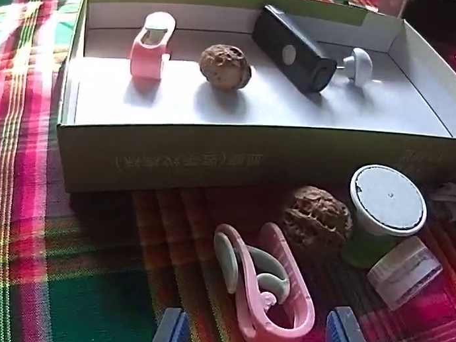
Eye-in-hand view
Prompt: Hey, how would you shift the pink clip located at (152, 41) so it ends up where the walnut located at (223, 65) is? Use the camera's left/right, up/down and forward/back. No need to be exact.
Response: Right: 41 mm, down: 20 mm, back: 9 mm

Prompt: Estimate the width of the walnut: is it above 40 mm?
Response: No

